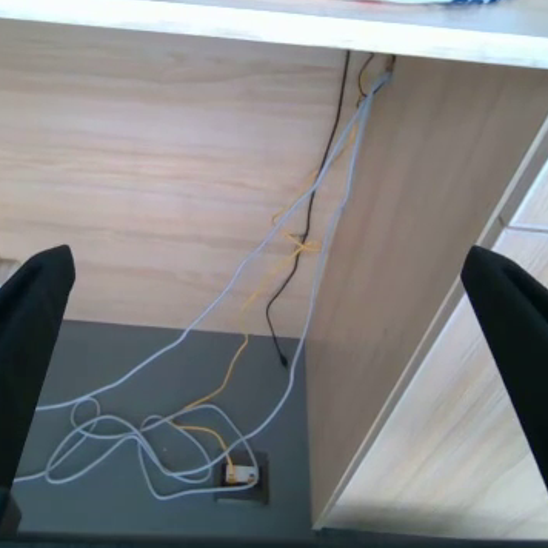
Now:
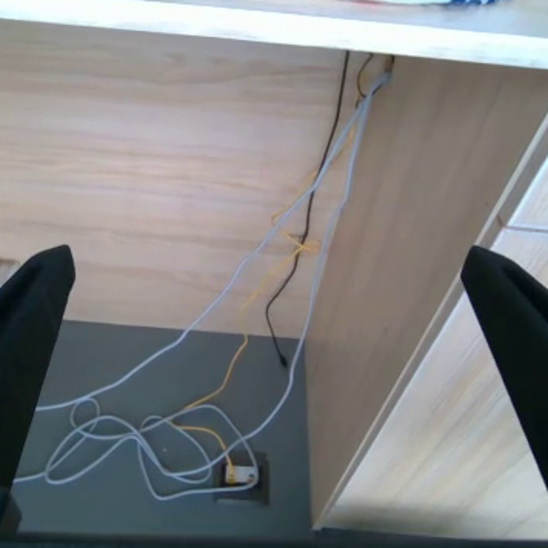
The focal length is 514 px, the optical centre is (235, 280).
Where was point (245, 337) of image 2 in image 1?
[246, 337]
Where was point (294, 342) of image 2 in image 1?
[295, 342]
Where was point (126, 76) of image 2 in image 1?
[127, 75]
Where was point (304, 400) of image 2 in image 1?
[304, 400]
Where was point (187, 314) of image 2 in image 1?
[187, 314]
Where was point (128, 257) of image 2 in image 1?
[128, 257]
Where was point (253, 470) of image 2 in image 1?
[253, 470]
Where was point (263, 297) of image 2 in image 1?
[264, 297]
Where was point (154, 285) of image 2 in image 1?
[154, 285]
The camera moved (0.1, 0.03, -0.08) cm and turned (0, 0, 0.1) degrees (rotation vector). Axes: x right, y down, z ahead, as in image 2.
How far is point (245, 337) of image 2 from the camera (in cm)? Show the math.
Match in image 1: (246, 337)
Lens distortion: small
Without the rotation = (246, 337) rotated by (0, 0, -0.1) degrees = (246, 337)
Disparity in x = 246 - 245 = 1 px, too small to triangulate
Estimated depth: about 125.3 cm
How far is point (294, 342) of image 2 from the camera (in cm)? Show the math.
Match in image 1: (295, 342)
Lens distortion: small
Without the rotation = (295, 342) rotated by (0, 0, -0.1) degrees = (295, 342)
Disparity in x = 295 - 294 = 1 px, too small to triangulate
Estimated depth: about 124.9 cm
